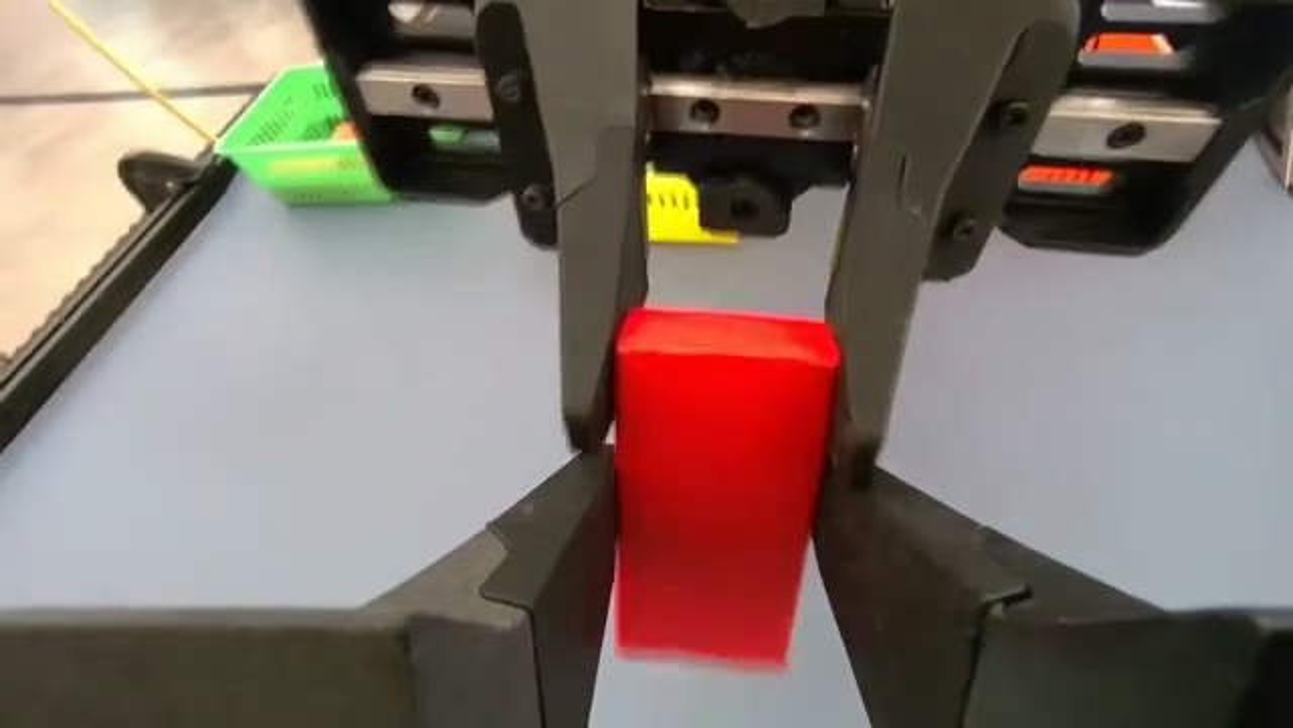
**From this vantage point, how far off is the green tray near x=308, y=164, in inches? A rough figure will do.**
about 18in

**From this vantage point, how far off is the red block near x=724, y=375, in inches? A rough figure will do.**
about 4in

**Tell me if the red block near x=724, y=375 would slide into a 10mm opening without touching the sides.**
no

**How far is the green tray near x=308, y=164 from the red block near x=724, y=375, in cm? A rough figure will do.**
about 46cm

